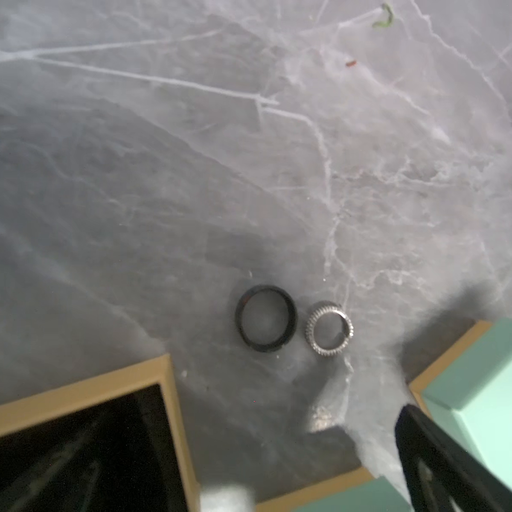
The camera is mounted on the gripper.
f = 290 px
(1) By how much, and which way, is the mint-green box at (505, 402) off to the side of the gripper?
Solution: Right 8.3 cm.
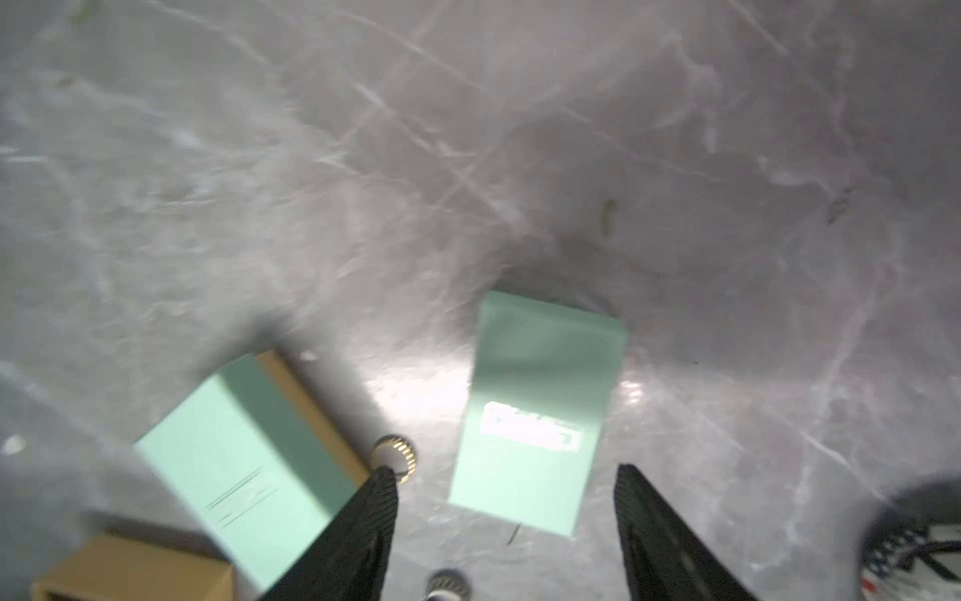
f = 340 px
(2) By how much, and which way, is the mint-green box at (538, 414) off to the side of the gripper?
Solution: Right 1.5 cm.
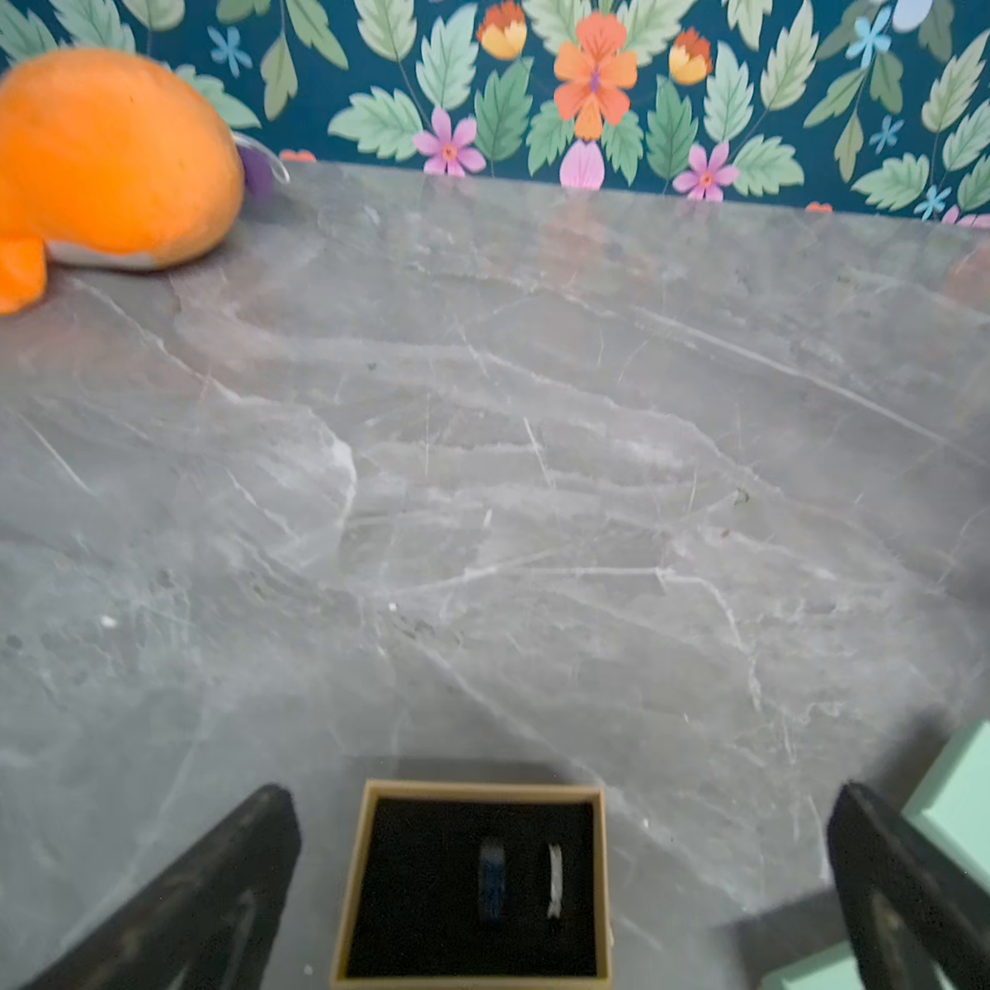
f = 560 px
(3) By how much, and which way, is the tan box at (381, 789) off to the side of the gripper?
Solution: Left 6.0 cm.
